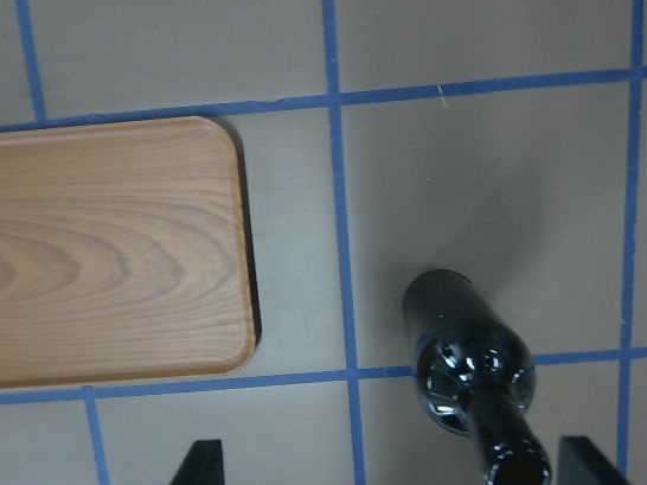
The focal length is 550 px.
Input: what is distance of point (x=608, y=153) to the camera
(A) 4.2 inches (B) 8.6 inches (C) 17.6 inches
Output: C
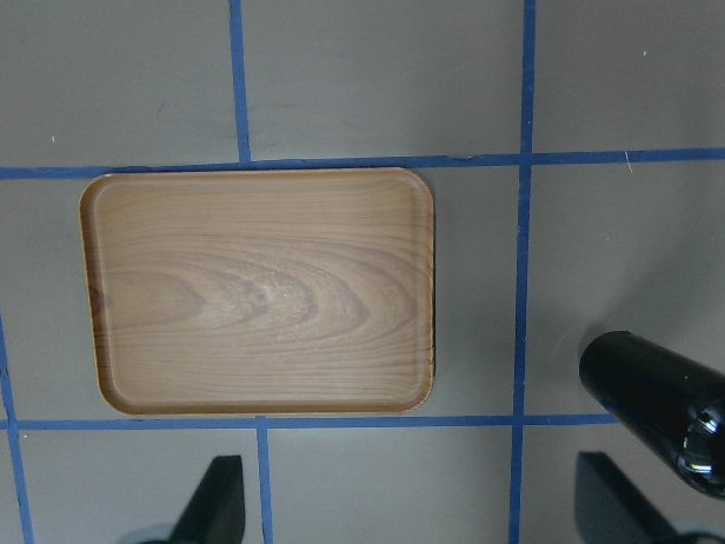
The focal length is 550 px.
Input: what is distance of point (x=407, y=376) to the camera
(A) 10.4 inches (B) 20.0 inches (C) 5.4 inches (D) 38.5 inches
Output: B
